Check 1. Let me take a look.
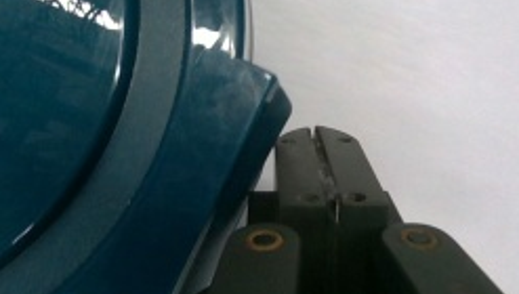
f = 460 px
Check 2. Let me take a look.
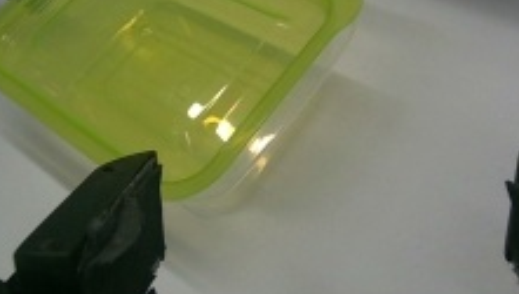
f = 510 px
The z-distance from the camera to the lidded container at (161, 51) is twenty-six centimetres.
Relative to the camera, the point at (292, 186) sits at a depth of twenty-two centimetres.
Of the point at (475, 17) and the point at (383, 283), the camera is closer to the point at (383, 283).
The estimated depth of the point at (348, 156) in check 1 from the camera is ten centimetres.
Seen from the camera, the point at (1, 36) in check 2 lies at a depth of twenty-four centimetres.
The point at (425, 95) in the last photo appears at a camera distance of twenty-two centimetres.
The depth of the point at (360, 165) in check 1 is nine centimetres.
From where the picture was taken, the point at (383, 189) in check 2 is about twenty-one centimetres away.
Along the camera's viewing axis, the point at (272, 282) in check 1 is six centimetres out.
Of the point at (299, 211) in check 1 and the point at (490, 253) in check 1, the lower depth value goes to the point at (299, 211) in check 1.
